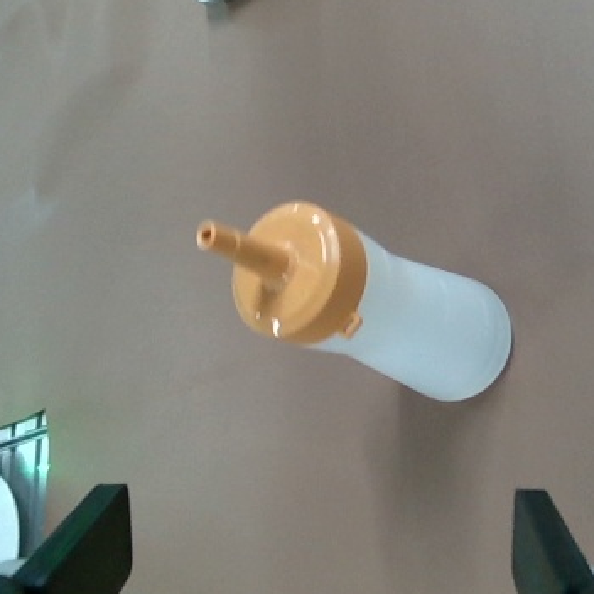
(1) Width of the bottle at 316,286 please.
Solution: Approx. 1.9 in.
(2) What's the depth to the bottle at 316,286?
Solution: Approx. 9.2 in.
